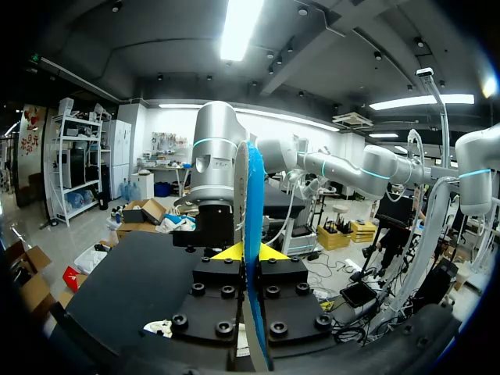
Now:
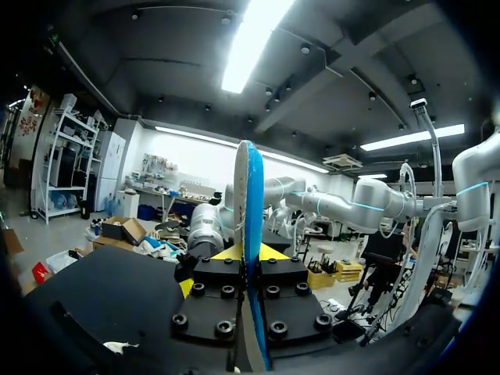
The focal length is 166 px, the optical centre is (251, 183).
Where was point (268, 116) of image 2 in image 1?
[272, 79]
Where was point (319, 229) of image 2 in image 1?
[333, 189]
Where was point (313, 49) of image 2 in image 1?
[311, 11]
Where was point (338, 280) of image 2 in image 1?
[353, 240]
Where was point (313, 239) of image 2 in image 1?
[328, 198]
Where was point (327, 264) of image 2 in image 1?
[342, 224]
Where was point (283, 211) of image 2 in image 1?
[296, 173]
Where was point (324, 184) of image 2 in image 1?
[336, 142]
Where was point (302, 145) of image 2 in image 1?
[310, 105]
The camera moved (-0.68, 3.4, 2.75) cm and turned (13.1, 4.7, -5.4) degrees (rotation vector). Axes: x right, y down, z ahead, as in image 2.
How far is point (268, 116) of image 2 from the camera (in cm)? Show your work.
Match in image 1: (272, 79)
Lens distortion: too large to triangulate
Estimated depth ≈ 362.9 cm
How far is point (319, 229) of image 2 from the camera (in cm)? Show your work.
Match in image 1: (333, 189)
Lens distortion: too large to triangulate
Estimated depth ≈ 237.3 cm
